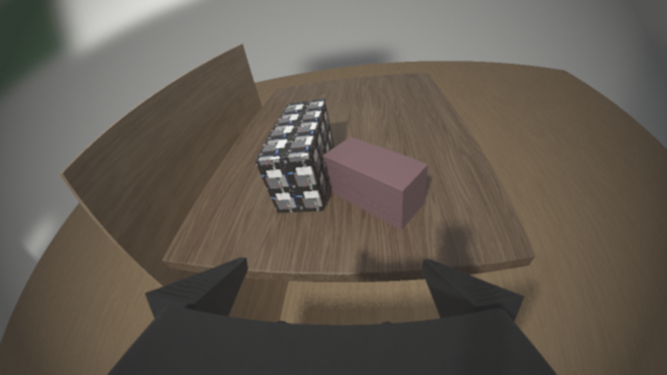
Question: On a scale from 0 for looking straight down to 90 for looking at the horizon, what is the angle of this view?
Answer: about 50 deg

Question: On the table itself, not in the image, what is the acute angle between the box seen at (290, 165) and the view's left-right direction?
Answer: about 85 deg

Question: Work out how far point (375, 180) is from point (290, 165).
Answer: about 13 centimeters

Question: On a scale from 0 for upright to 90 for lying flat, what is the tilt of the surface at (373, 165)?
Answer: about 90 deg

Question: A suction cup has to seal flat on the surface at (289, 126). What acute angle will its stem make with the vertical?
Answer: about 0 deg

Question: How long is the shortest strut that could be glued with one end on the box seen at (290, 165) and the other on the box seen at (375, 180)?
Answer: about 1 centimeter

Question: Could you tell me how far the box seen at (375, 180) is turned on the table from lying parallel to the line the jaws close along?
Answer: about 44 deg

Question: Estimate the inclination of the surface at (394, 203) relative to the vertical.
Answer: about 0 deg

